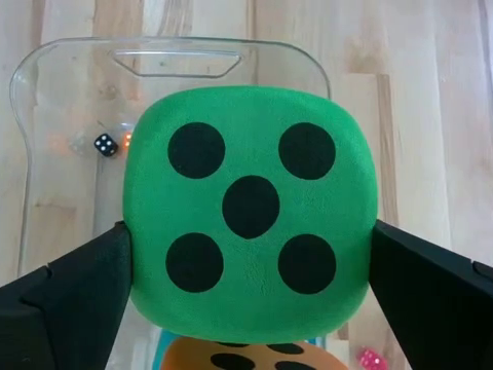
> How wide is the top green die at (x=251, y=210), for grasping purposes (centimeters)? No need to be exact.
7
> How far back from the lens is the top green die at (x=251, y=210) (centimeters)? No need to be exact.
10
